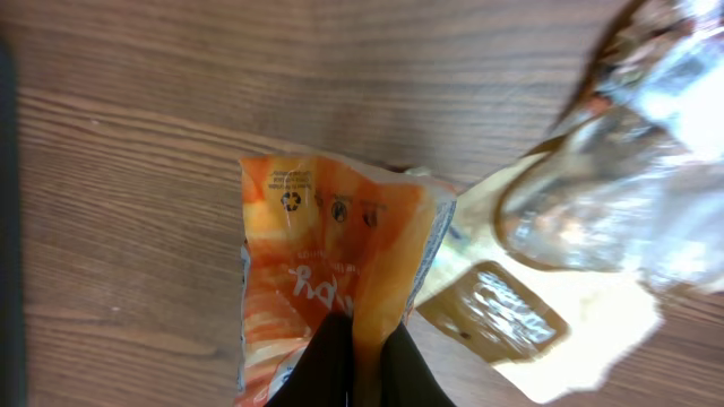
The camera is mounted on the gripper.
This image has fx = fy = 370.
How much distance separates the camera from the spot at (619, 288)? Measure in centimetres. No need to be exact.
21
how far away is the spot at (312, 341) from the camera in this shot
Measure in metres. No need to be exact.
0.08
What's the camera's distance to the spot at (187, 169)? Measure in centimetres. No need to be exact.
25
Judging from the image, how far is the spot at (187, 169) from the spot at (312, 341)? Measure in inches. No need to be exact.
8
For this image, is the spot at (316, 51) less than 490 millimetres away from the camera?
yes
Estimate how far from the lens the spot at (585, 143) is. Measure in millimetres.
195
